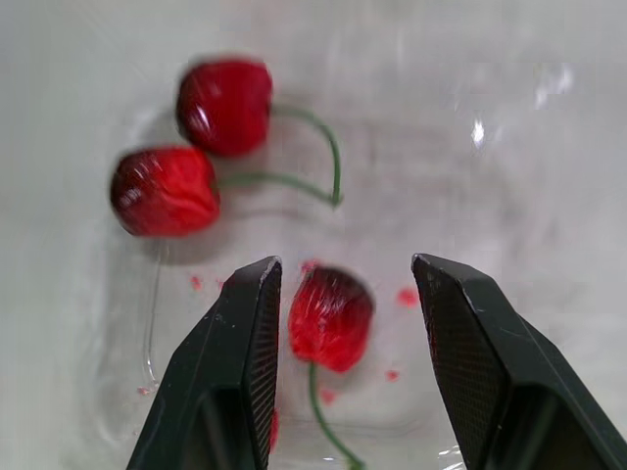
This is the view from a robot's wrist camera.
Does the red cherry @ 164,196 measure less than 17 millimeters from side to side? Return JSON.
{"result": false}

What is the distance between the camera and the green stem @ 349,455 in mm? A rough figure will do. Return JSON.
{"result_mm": 123}

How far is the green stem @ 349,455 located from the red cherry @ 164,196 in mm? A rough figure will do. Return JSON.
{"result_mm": 100}

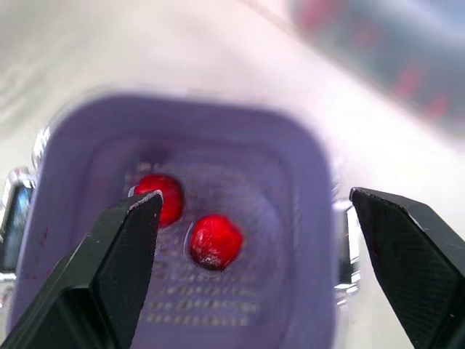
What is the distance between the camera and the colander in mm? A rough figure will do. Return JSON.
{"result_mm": 184}

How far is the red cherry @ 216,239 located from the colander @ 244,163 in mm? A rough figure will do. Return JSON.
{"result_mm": 51}

